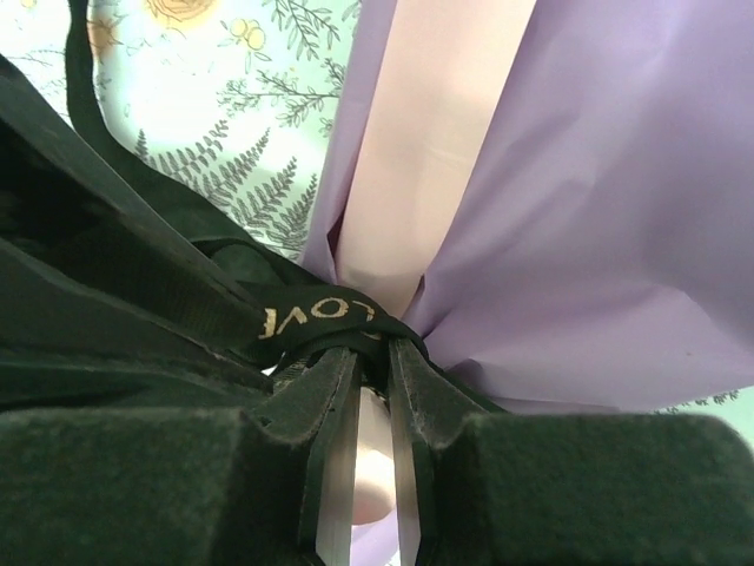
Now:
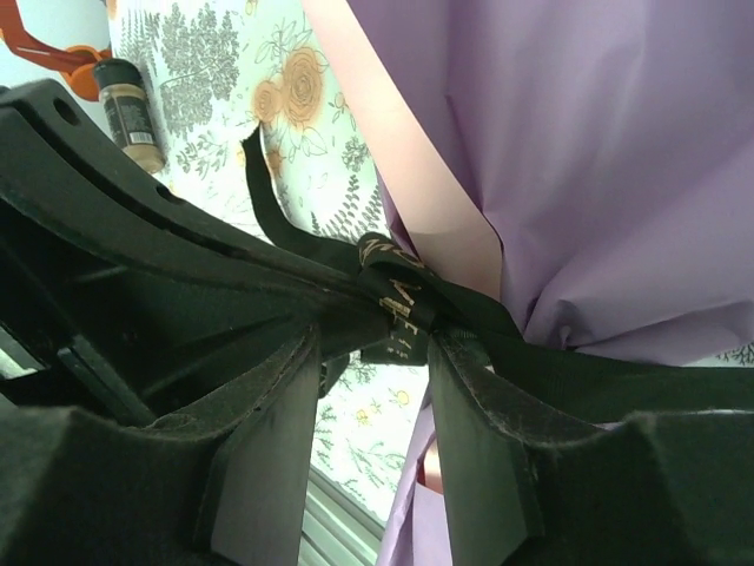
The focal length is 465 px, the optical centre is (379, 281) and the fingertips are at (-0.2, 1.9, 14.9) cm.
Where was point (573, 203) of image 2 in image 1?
[481, 272]
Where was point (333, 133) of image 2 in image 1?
[214, 59]
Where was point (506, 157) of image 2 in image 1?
[457, 216]
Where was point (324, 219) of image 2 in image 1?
[159, 148]
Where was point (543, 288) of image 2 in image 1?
[432, 330]
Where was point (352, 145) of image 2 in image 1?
[236, 87]
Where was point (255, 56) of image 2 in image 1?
out of view
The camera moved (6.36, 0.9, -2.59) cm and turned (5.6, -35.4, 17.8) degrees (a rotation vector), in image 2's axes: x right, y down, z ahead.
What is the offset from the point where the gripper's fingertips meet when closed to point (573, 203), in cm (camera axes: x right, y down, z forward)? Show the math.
Match in image 1: (481, 272)
Lens distortion: small
Without the rotation = (481, 272) rotated by (-5.6, 35.4, -17.8) degrees = (880, 221)
Parallax in x = 880 - 573 = 307 px
Pixels from centre = 880 - 379 = 501 px
Depth = (focal length × move right - pixels from centre × move ahead) / parallax = (465 × 6.36 - 501 × (-2.59)) / 307 = (2957.4 - (-1297.59)) / 307 = 4254.99 / 307 = 13.9 cm
Right of the camera = (x - centre x) × depth / focal length = (573 - 379) × 13.9 / 465 = 5.8 cm
Down from the camera = (y - centre y) × depth / focal length = (203 - 281) × 13.9 / 465 = -2.3 cm
Offset = (right, down, depth) - fingertips = (5.8, -2.3, 13.9) - (-0.2, 1.9, 14.9) = (6.0, -4.2, -1.0) cm
Between the fingers? no
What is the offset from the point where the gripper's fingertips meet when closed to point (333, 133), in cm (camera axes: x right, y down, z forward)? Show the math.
Match in image 1: (214, 59)
Lens distortion: small
Without the rotation = (214, 59) rotated by (-5.6, 35.4, -17.8) degrees = (458, 135)
Parallax in x = 458 - 333 = 125 px
Pixels from centre = 458 - 379 = 79 px
Depth = (focal length × move right - pixels from centre × move ahead) / parallax = (465 × 6.36 - 79 × (-2.59)) / 125 = (2957.4 - (-204.61)) / 125 = 3162.01 / 125 = 25.3 cm
Right of the camera = (x - centre x) × depth / focal length = (333 - 379) × 25.3 / 465 = -2.5 cm
Down from the camera = (y - centre y) × depth / focal length = (133 - 281) × 25.3 / 465 = -8.1 cm
Offset = (right, down, depth) - fingertips = (-2.5, -8.1, 25.3) - (-0.2, 1.9, 14.9) = (-2.3, -10.0, 10.4) cm
Between the fingers? no
